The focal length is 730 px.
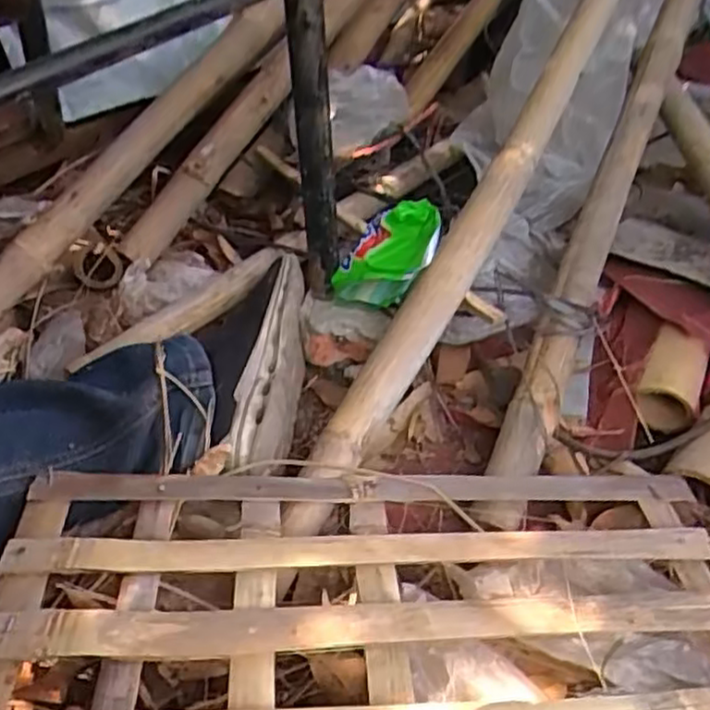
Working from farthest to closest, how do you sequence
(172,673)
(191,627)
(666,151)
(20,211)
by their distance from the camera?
(666,151)
(20,211)
(172,673)
(191,627)

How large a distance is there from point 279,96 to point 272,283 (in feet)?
1.349

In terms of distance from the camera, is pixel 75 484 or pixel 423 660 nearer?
pixel 423 660

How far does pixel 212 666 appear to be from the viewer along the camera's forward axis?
533 mm

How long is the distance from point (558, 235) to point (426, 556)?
49.9 cm

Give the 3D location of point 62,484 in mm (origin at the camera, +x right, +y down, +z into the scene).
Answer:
(-231, 102, 578)

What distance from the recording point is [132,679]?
1.497ft

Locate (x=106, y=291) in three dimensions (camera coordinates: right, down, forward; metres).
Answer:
(-0.274, -0.070, 0.810)

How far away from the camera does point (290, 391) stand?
0.728 metres

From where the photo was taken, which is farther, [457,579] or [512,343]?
[512,343]

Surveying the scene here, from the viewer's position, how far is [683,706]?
44.2 centimetres

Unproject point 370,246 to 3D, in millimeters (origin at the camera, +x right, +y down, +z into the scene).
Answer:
(16, -116, 779)

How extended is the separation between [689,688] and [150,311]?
616 millimetres

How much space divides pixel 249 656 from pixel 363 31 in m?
1.210

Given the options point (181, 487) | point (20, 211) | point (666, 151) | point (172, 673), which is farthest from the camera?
point (666, 151)

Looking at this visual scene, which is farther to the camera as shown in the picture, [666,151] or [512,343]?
[666,151]

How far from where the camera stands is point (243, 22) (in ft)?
3.728

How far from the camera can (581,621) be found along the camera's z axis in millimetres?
492

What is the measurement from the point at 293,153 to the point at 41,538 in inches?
28.50

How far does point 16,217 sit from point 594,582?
0.770 meters

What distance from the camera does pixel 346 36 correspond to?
1337mm

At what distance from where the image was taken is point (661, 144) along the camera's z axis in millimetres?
1061

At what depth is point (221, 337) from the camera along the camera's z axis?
752mm
